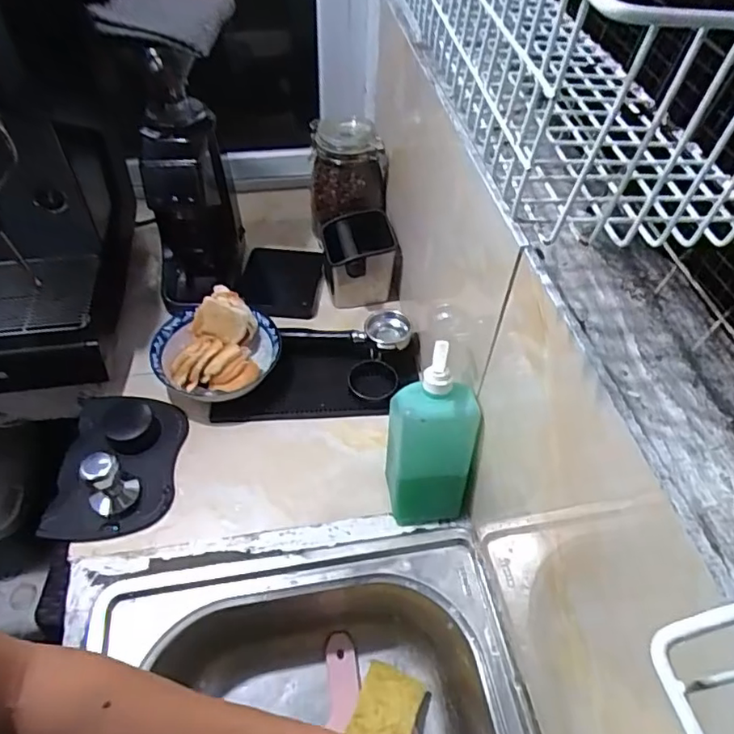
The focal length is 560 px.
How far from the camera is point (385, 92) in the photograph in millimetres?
1002

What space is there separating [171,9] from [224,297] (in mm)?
395

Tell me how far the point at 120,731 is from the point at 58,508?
38.0cm

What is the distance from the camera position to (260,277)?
0.969 m

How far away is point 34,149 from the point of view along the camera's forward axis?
701 mm

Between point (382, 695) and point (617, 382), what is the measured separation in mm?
499

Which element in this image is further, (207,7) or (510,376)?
(207,7)

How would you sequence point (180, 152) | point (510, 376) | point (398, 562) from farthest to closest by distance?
point (180, 152)
point (398, 562)
point (510, 376)

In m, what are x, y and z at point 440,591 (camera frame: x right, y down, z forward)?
(0.082, 0.253, 0.630)

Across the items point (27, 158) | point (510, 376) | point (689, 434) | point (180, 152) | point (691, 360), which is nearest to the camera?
point (689, 434)

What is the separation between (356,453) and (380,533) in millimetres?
122

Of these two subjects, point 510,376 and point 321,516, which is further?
point 321,516

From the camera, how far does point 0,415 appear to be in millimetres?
817

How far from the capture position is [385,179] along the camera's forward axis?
0.936 meters

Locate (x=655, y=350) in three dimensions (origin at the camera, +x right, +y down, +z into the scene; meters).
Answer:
(0.196, -0.011, 0.381)

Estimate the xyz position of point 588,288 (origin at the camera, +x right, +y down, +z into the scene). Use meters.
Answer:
(0.166, -0.058, 0.418)

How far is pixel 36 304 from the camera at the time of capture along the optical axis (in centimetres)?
75.9

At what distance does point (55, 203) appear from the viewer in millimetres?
772

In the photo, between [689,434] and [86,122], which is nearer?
[689,434]

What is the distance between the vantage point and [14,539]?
0.984 metres

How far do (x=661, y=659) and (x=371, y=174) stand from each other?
82.6cm

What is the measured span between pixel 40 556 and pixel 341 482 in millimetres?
646

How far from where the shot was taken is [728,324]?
354mm
